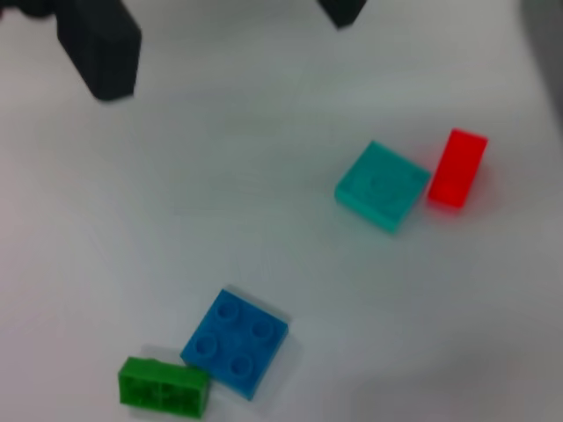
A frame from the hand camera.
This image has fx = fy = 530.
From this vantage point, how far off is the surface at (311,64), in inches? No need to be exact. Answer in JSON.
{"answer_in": 11}
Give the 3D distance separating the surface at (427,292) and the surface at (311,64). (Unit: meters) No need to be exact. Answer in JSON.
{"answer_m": 0.13}
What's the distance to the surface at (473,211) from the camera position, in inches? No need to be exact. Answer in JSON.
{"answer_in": 9}
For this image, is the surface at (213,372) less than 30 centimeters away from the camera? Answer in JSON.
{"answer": true}
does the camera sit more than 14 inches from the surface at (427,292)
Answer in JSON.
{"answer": false}
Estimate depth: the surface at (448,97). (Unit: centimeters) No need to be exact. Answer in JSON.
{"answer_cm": 27}
